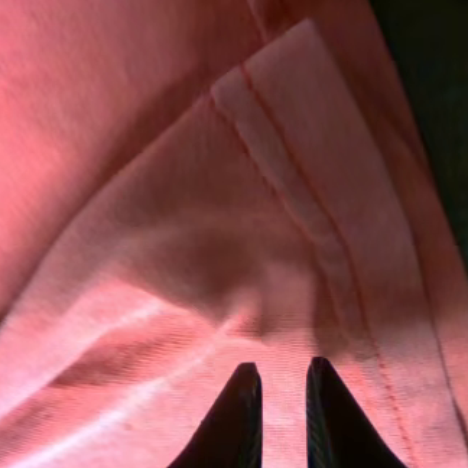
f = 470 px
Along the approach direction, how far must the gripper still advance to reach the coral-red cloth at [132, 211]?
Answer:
Approx. 1.8 cm.
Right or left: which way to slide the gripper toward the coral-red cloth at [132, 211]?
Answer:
Left.
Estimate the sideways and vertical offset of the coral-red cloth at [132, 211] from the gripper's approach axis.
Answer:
Left by 3.1 cm, then up by 3.3 cm.
